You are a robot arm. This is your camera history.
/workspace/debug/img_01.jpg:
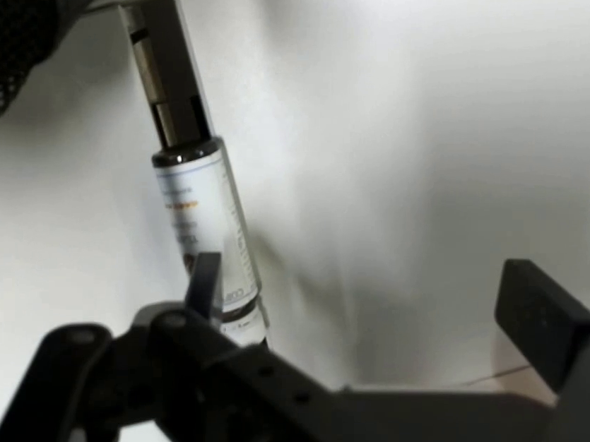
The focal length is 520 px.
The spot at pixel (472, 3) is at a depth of 16 cm.
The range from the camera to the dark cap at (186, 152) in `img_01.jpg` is 17 cm.
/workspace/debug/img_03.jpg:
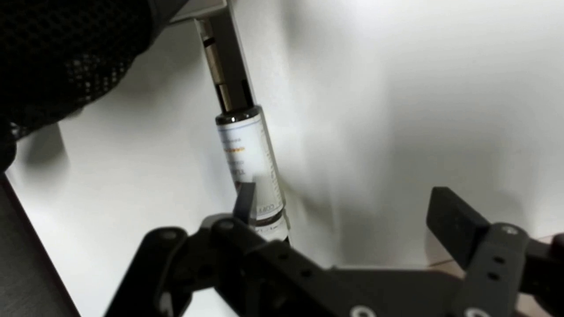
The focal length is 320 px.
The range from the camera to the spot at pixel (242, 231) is 11 cm.
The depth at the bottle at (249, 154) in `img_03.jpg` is 17 cm.
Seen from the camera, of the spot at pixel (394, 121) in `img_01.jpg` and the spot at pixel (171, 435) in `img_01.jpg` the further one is the spot at pixel (394, 121) in `img_01.jpg`.
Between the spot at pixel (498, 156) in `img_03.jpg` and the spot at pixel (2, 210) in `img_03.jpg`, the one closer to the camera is the spot at pixel (498, 156) in `img_03.jpg`.
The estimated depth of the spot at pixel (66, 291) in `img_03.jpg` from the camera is 25 cm.
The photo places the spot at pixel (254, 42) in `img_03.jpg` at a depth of 17 cm.
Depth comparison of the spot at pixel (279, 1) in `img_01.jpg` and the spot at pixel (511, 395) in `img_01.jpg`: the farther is the spot at pixel (279, 1) in `img_01.jpg`.
